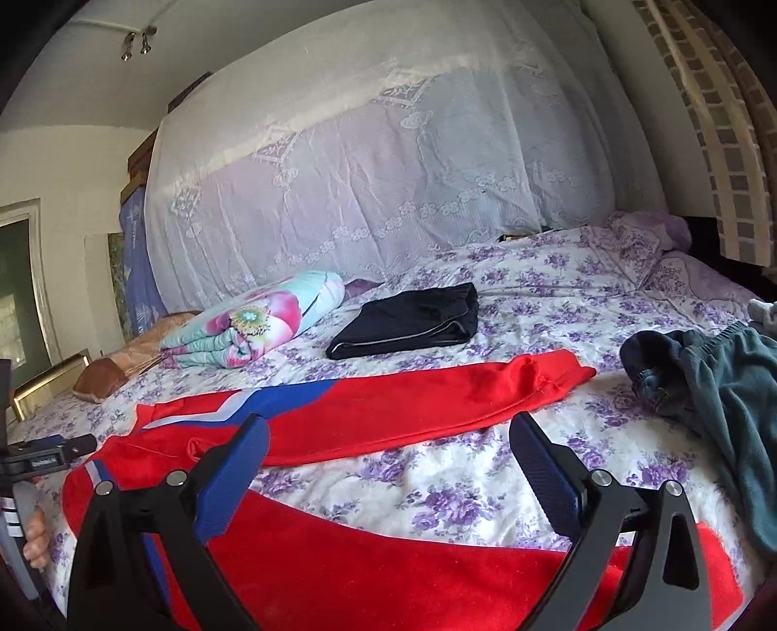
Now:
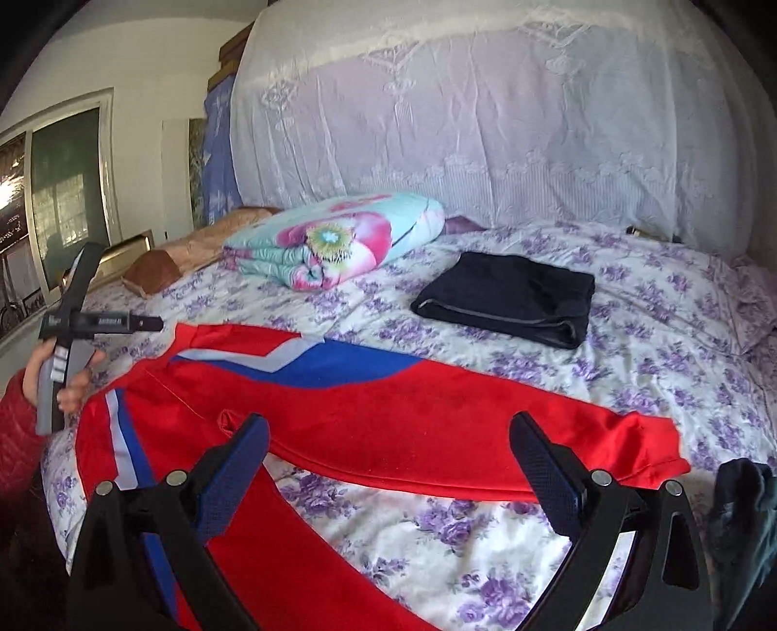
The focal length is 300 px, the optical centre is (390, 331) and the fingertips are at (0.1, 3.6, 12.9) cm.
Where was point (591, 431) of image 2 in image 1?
[485, 377]
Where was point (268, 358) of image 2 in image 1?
[219, 412]
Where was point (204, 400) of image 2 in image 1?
[172, 447]
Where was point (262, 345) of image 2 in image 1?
[212, 404]
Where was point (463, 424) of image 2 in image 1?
[381, 406]
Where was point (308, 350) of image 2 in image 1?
[249, 397]
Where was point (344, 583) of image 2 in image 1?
[308, 526]
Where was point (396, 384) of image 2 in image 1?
[324, 400]
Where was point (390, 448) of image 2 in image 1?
[329, 437]
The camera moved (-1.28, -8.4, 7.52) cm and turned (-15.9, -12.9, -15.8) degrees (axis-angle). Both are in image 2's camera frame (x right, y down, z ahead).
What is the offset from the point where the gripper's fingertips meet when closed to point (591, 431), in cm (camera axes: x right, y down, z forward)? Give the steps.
Match in image 1: (485, 377)
Lens distortion: too large to triangulate
Depth ≈ 20.9 cm
Right of the camera ≈ 17.6 cm
Down from the camera ≈ 8.7 cm
From the fingertips = (right, down, depth) - fingertips = (17.6, 8.7, 20.9) - (0.1, 3.6, 12.9) = (17.5, 5.1, 8.0) cm
Would the fingertips close on that exact spot? no
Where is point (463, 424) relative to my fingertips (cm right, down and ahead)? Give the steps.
Match in image 1: (381, 406)
Lens distortion: small
Without the rotation = (381, 406) rotated by (15.9, 12.9, 15.8) degrees = (440, 326)
Disparity in y = 326 - 424 = -98 px
Pixels from centre = 326 - 331 = -5 px
Depth = (focal length × move down - pixels from centre × move ahead) / disparity = (300 × (-8.4) - (-5) × 7.52) / (-98) = (-2520 - (-37.6)) / (-98) = -2482.4 / (-98) = 25.3 cm
Right of the camera ≈ 6.5 cm
Down from the camera ≈ 8.3 cm
From the fingertips = (right, down, depth) - fingertips = (6.5, 8.3, 25.3) - (0.1, 3.6, 12.9) = (6.4, 4.7, 12.4) cm
Would the fingertips close on that exact spot? no
